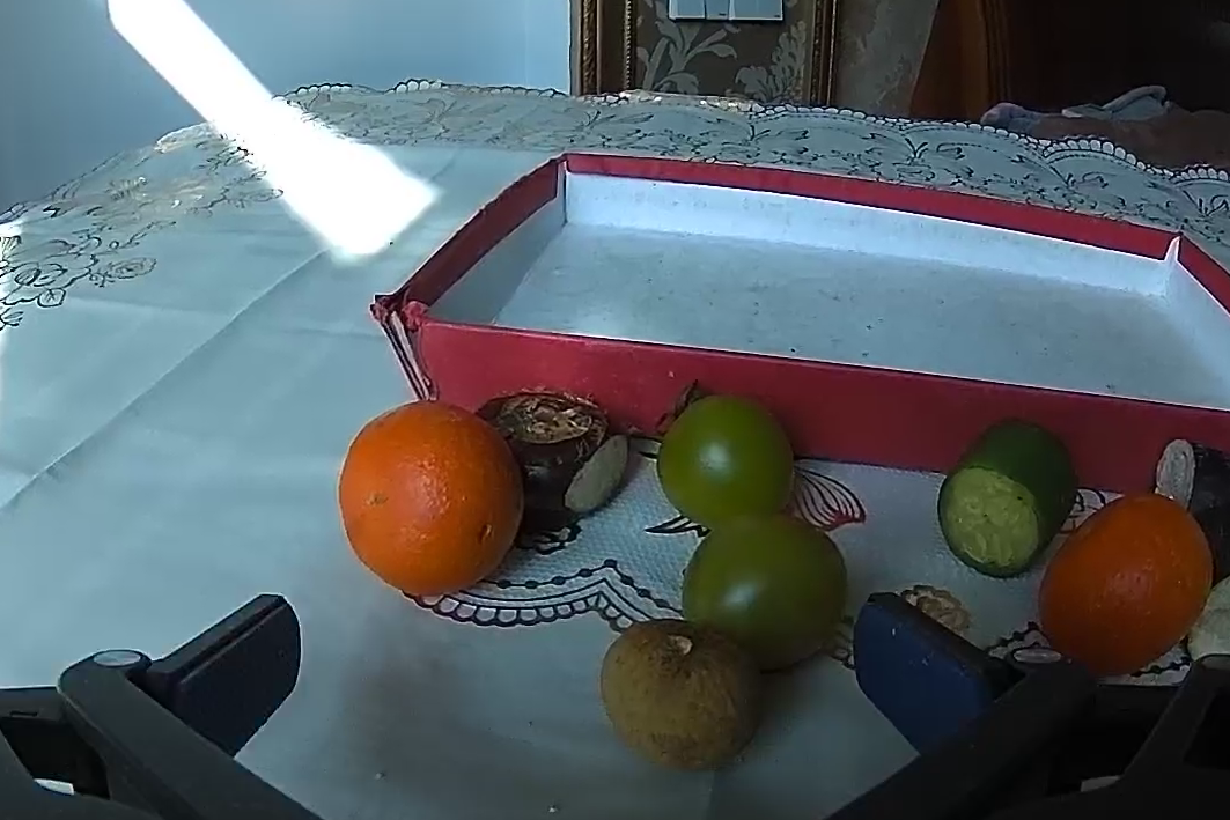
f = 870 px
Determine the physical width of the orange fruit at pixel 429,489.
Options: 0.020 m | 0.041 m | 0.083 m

0.041 m

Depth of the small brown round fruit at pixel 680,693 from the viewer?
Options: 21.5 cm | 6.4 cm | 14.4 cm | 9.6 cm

14.4 cm

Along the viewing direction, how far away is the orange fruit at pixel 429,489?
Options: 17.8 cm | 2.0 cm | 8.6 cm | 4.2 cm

17.8 cm

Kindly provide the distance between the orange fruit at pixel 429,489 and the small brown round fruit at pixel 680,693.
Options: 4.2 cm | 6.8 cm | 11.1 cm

6.8 cm

